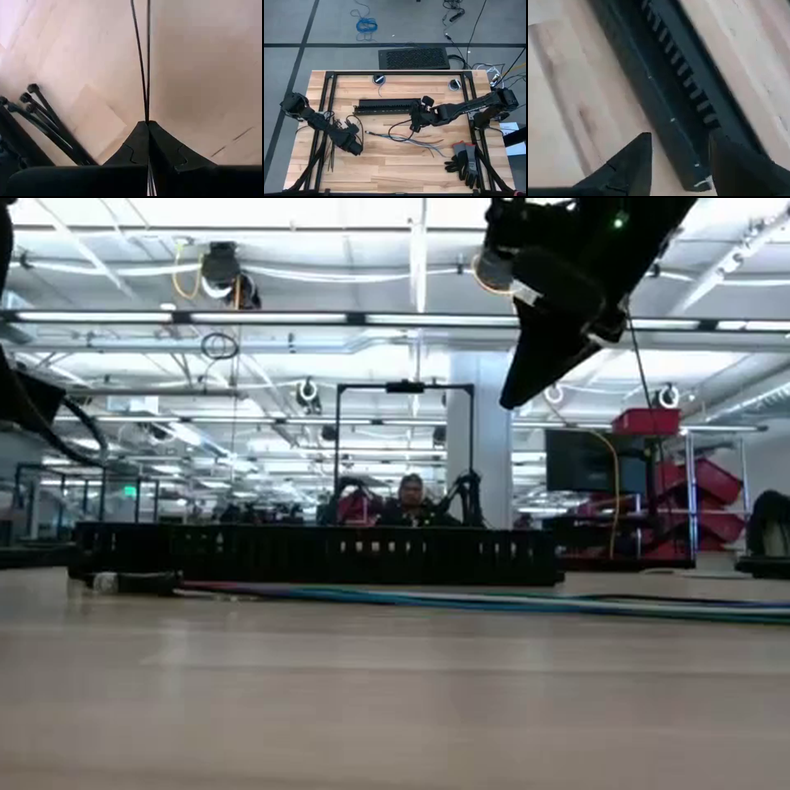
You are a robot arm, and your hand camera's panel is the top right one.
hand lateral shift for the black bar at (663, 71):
0.003 m to the left
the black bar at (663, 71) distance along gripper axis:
0.169 m
